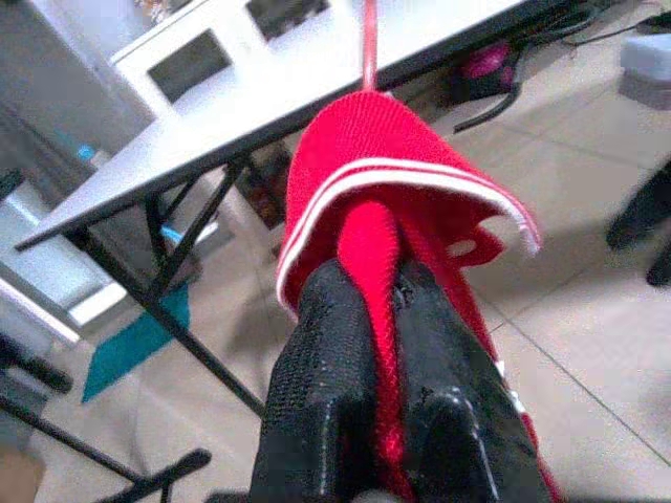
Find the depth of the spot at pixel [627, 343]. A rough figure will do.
about 80 cm
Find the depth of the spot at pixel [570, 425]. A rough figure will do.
about 75 cm
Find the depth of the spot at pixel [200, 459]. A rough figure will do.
about 102 cm
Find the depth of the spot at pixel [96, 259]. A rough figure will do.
about 74 cm
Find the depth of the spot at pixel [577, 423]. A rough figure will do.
about 75 cm
